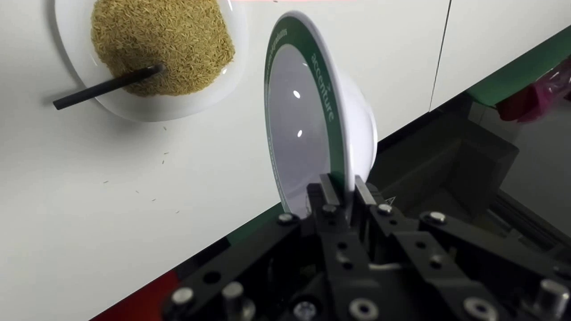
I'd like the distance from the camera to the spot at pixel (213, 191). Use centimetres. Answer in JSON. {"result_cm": 63.5}
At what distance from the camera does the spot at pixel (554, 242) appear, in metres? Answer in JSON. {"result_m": 2.328}
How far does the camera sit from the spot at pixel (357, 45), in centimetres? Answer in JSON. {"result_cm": 58.2}
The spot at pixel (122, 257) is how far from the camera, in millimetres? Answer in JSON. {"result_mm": 625}
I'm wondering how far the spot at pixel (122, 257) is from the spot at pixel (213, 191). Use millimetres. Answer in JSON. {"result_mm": 229}
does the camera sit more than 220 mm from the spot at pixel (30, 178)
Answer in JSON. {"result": true}
